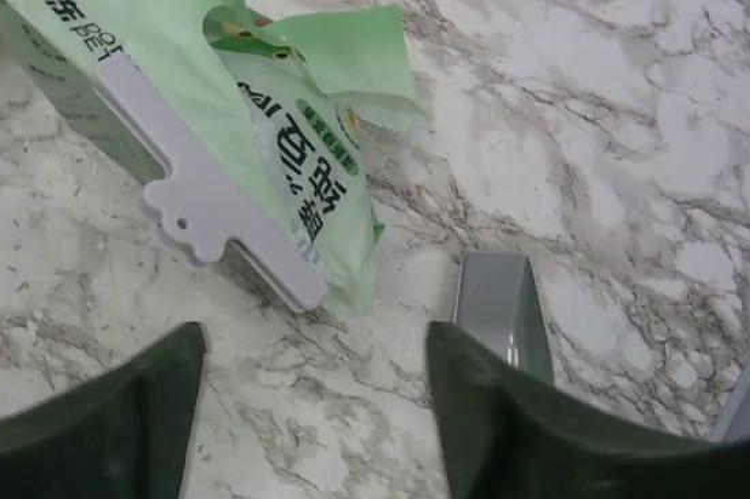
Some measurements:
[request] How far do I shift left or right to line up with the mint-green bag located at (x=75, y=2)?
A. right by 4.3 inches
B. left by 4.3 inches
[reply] B
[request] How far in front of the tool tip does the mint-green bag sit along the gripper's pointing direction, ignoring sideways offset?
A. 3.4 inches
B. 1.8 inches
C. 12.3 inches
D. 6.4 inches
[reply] D
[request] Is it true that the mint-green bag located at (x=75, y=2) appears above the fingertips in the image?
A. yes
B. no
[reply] A
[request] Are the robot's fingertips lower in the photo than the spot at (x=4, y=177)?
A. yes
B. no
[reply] A
